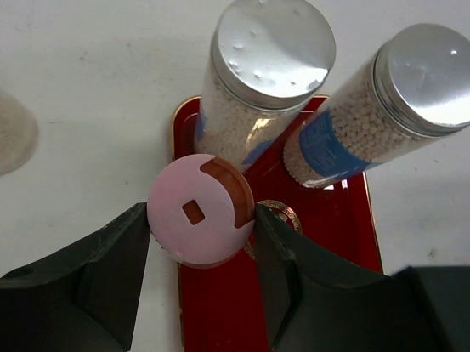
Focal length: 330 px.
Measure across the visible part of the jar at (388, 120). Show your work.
Real size ~ 5.5 cm
Opposite edges: (362, 67), (405, 153)
Size in the image = sqrt((405 - 362)**2 + (153 - 67)**2) = 96 px
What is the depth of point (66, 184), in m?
0.273
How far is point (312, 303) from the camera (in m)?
0.064
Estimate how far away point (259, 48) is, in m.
0.149
